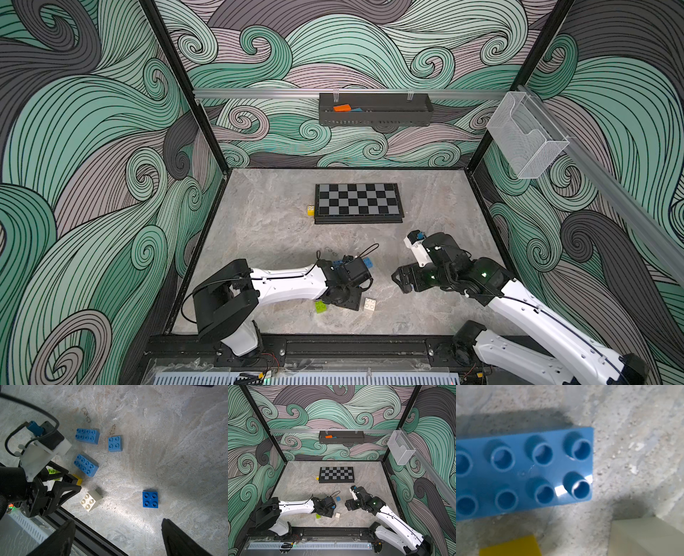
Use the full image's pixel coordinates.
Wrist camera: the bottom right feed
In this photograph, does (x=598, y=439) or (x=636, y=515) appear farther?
(x=636, y=515)

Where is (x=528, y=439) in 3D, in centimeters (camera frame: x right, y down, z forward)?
(-1.7, -1.2, 7.9)

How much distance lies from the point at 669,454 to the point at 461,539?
4.99 inches

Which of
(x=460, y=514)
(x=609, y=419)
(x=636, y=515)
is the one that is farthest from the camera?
(x=636, y=515)

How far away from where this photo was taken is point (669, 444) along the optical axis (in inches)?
5.17

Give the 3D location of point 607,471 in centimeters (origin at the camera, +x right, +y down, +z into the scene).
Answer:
(1.9, 0.0, 12.0)

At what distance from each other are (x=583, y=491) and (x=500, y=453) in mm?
40

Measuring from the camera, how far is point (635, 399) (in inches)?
4.53

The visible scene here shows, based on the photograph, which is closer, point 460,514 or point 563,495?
point 460,514

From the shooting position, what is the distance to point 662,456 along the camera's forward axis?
132 mm

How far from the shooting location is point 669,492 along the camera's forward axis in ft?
0.464

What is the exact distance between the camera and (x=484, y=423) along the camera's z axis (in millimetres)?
86

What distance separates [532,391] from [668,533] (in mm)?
101

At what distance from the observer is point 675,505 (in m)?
0.146

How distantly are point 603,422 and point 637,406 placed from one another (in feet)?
0.068

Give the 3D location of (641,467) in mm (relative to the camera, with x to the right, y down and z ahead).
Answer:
(39, -2, 128)

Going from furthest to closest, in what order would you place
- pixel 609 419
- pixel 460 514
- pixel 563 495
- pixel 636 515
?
pixel 636 515 → pixel 609 419 → pixel 563 495 → pixel 460 514

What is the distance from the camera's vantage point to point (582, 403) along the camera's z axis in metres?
0.104

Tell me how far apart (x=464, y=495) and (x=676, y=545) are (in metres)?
0.104

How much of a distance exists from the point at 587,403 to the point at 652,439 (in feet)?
0.147

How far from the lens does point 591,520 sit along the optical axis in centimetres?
12.4

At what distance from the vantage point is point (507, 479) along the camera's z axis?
3.11 inches

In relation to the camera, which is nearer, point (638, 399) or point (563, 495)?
point (563, 495)
